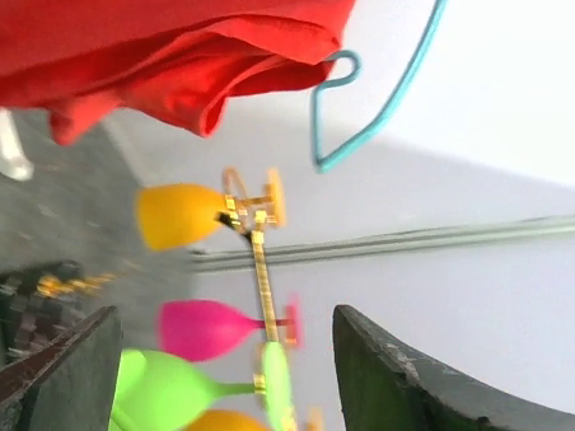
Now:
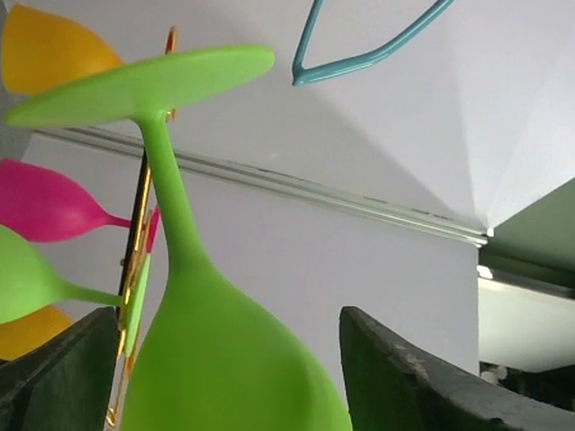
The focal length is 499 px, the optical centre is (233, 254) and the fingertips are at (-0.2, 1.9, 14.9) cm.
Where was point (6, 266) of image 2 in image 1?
[166, 383]
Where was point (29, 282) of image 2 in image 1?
[189, 391]
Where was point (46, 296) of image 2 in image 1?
[205, 399]
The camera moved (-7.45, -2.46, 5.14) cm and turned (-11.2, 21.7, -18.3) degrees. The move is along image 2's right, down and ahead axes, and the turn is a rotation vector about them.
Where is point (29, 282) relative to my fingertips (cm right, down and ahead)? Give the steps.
Same point in image 1: (189, 391)
Lens distortion: small
Corrected for the turn = (189, 391) rotated by (11.2, -21.7, 18.3) degrees = (-42, 247)
Disparity in x = -42 - 29 = -71 px
Pixels from centre = -42 - 233 = -275 px
Depth = (focal length * move right - pixels from centre * move ahead) / disparity = (499 * (-7.45) - (-275) * 5.14) / (-71) = (-3717.55 - (-1413.5)) / (-71) = -2304.05 / (-71) = 32.5 cm
Right of the camera = (x - centre x) * depth / focal length = (29 - 233) * 32.5 / 499 = -13.3 cm
Down from the camera = (y - centre y) * depth / focal length = (282 - 254) * 32.5 / 499 = 1.8 cm
Offset = (right, down, depth) - fingertips = (-13.3, 1.8, 32.5) - (-0.2, 1.9, 14.9) = (-13.1, -0.1, 17.6) cm
Would the fingertips close on that exact spot? no
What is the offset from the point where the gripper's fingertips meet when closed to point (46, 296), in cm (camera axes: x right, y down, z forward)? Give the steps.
Same point in image 1: (205, 399)
Lens distortion: small
Corrected for the turn = (205, 399) rotated by (11.2, -21.7, 18.3) degrees = (-25, 259)
Disparity in x = -25 - 46 = -71 px
Pixels from centre = -25 - 233 = -258 px
Depth = (focal length * move right - pixels from centre * move ahead) / disparity = (499 * (-7.45) - (-258) * 5.14) / (-71) = (-3717.55 - (-1326.12)) / (-71) = -2391.43 / (-71) = 33.7 cm
Right of the camera = (x - centre x) * depth / focal length = (46 - 233) * 33.7 / 499 = -12.6 cm
Down from the camera = (y - centre y) * depth / focal length = (296 - 254) * 33.7 / 499 = 2.8 cm
Offset = (right, down, depth) - fingertips = (-12.6, 2.8, 33.7) - (-0.2, 1.9, 14.9) = (-12.4, 0.9, 18.8) cm
Would the fingertips close on that exact spot? no
